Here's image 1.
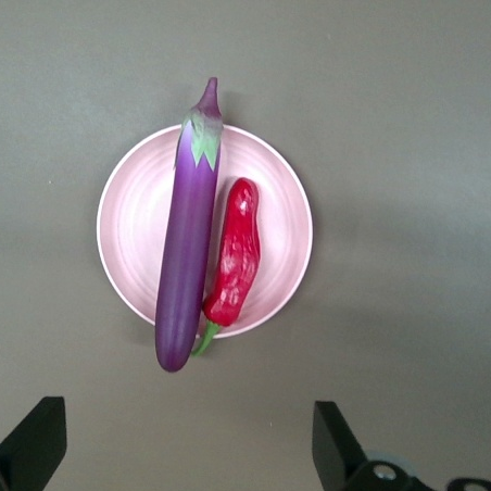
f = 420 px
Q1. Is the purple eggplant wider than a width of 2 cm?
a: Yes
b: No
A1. a

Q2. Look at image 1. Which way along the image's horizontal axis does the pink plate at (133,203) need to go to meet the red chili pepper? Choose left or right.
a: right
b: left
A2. a

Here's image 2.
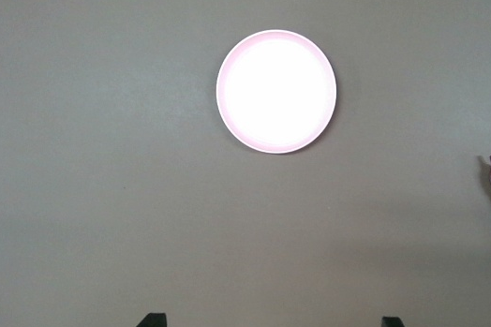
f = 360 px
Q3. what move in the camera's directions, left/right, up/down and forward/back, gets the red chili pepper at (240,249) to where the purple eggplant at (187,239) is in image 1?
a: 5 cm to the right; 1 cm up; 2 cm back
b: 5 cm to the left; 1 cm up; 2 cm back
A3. b

